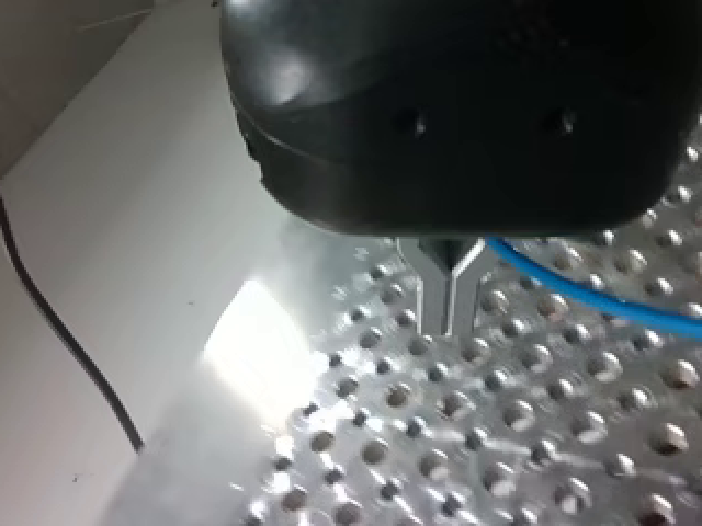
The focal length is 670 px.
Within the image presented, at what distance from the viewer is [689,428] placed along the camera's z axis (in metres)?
0.166

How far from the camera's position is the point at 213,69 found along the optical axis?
2.251 m

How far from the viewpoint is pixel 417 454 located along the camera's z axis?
19.6 cm

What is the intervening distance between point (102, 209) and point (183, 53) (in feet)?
2.636

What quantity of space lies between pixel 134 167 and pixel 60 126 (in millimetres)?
638

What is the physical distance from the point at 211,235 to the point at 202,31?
3.948 ft

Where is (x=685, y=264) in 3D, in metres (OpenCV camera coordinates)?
(0.102, 0.000, 0.199)

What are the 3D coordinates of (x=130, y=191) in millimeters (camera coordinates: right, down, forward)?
(-615, -199, 1921)

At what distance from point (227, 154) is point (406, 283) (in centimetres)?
166.2

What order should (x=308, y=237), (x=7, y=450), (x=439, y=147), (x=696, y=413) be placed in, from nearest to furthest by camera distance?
(x=439, y=147), (x=696, y=413), (x=308, y=237), (x=7, y=450)

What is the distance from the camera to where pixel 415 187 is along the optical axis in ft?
0.284

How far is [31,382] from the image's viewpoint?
151.4 cm

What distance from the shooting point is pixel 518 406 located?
192 millimetres

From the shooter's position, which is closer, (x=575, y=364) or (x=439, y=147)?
(x=439, y=147)

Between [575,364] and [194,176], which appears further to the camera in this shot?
[194,176]

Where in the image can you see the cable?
(670, 323)

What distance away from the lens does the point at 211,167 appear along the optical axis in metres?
1.826

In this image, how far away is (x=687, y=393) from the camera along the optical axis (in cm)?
17.3
